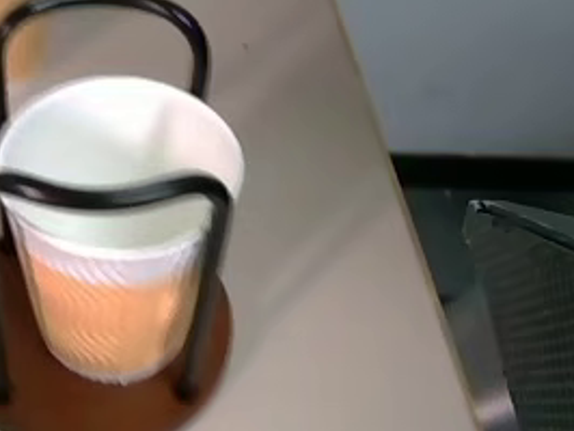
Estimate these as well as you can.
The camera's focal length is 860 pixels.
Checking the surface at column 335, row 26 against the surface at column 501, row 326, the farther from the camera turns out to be the surface at column 335, row 26.
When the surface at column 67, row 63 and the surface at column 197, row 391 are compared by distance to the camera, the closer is the surface at column 197, row 391.
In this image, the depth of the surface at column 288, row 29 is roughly 0.439 meters.
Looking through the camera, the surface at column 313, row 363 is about 0.321 meters away.
